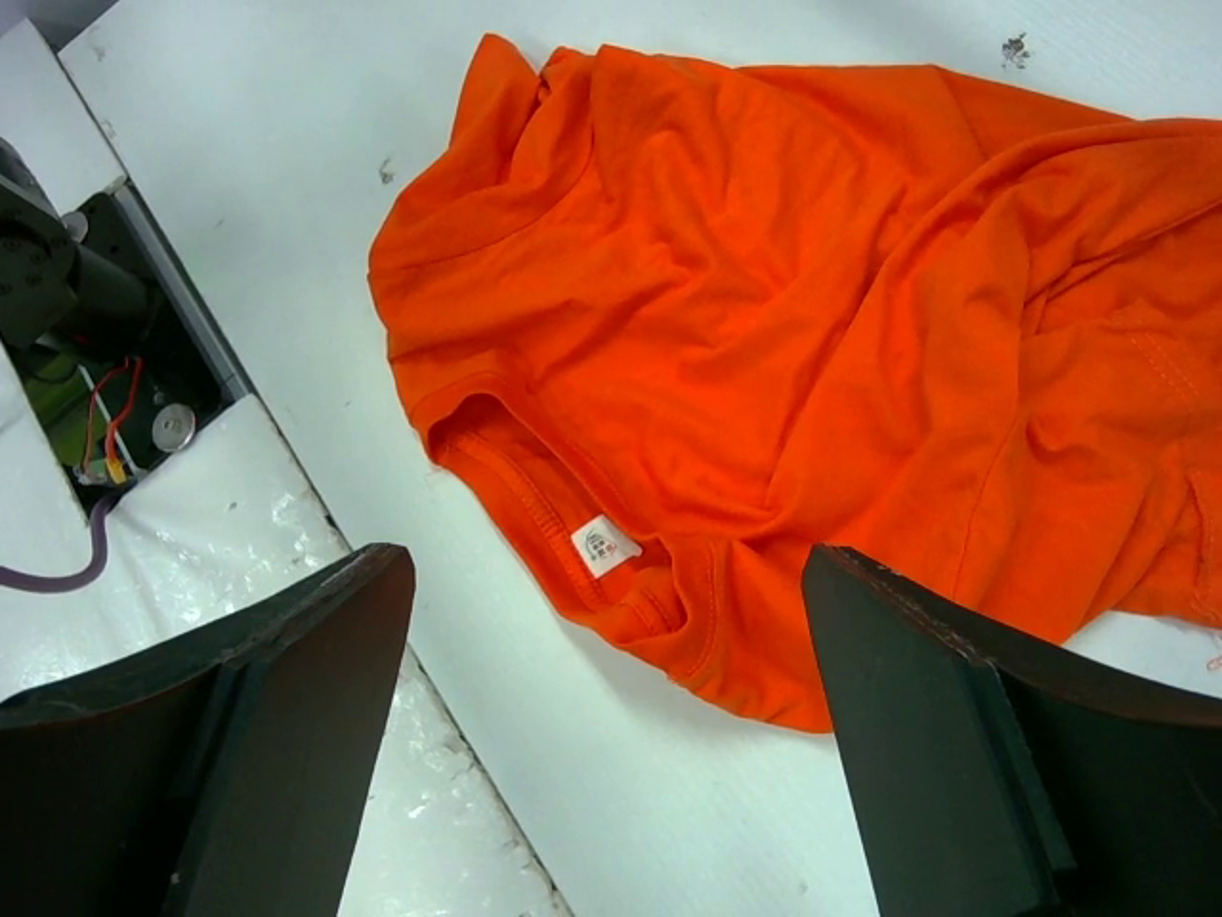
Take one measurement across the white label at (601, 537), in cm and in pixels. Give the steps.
Real size: about 2.4 cm
Edges: (592, 522), (617, 564)
Size in pixels = sqrt((617 - 592)^2 + (564 - 522)^2) = 49 px
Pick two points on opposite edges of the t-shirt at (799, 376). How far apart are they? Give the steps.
Real size: about 32.8 cm
Edges: (776, 720), (821, 68)
Size in pixels = sqrt((821 - 776)^2 + (720 - 68)^2) = 654 px
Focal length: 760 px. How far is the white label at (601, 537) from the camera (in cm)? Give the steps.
Distance from the camera = focal length * real size / size in pixels = 760 * 2.4 / 49 = 37.2 cm
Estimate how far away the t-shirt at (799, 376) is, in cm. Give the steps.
Distance from the camera = focal length * real size / size in pixels = 760 * 32.8 / 654 = 38.1 cm
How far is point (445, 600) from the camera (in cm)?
38.9
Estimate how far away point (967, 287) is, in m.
0.32
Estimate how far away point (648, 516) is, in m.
0.37
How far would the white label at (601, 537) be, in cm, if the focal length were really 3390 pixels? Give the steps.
Distance from the camera = focal length * real size / size in pixels = 3390 * 2.4 / 49 = 166.0 cm
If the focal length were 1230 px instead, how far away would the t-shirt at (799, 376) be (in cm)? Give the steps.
Distance from the camera = focal length * real size / size in pixels = 1230 * 32.8 / 654 = 61.7 cm
